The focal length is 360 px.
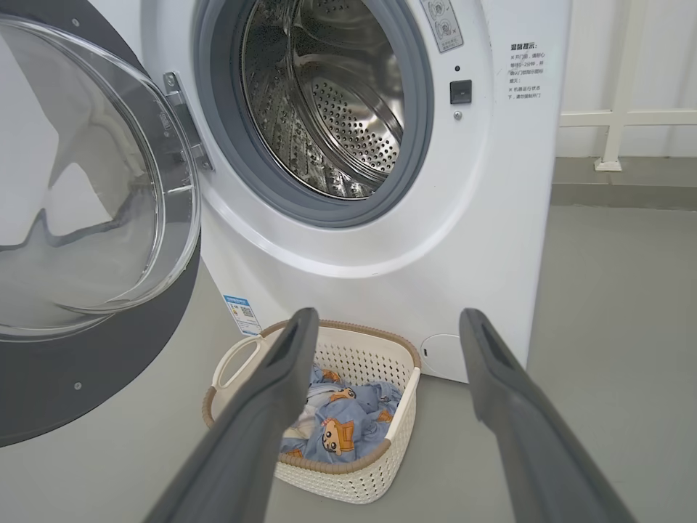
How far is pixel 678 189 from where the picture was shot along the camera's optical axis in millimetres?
842

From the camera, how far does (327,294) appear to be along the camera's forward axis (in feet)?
1.90

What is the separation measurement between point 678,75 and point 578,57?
0.26 m

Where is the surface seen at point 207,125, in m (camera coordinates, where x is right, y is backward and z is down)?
(-0.197, -0.510, -0.190)

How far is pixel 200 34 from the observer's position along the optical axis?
0.43m

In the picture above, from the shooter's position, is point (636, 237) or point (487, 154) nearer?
point (487, 154)

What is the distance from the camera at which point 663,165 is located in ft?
3.08

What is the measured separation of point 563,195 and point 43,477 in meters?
1.29

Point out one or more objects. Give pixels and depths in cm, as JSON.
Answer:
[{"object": "basket", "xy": [349, 470], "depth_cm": 36.0}, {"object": "blue sticker", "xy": [242, 311], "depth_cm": 73.0}, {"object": "white railing", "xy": [640, 115], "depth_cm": 87.7}]

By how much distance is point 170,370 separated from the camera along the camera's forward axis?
2.464 feet

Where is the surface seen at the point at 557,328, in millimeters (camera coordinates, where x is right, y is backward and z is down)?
(388, -632, 126)

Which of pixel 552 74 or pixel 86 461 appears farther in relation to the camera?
pixel 86 461

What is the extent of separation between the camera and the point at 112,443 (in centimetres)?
62.4

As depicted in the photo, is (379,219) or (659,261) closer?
(379,219)

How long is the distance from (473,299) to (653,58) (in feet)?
3.06

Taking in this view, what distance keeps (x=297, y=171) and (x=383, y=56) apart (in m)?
0.27

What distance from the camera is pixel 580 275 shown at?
0.74 meters

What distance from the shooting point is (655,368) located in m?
0.53
